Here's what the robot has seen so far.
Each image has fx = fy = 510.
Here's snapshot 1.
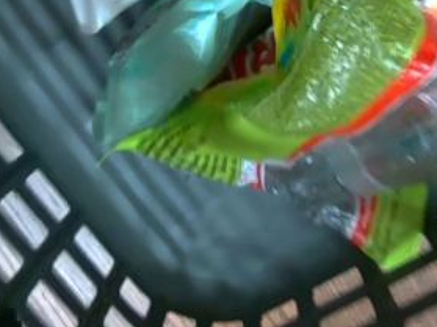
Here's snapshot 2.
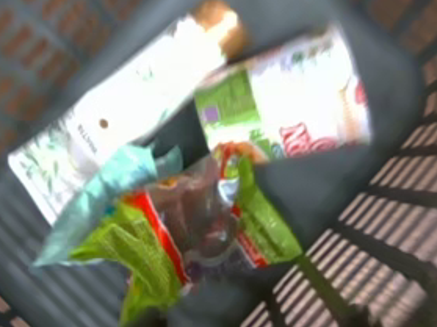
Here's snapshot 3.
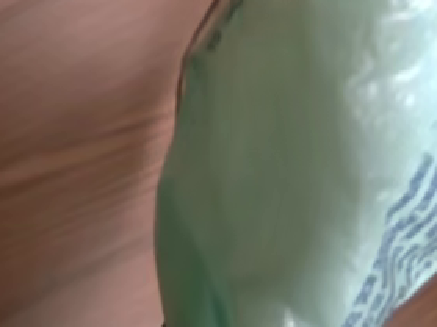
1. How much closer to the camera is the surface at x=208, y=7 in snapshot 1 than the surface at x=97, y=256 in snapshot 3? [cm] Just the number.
15.1
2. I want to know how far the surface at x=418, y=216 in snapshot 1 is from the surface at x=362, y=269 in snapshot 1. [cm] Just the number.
3.9
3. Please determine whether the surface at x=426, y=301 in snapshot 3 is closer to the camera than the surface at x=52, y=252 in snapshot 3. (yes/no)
no
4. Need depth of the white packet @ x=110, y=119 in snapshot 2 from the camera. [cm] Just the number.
39.0
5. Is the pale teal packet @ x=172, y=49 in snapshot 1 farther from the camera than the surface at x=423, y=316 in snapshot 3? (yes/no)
no
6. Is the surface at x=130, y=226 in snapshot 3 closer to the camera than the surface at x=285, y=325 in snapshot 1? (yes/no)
no
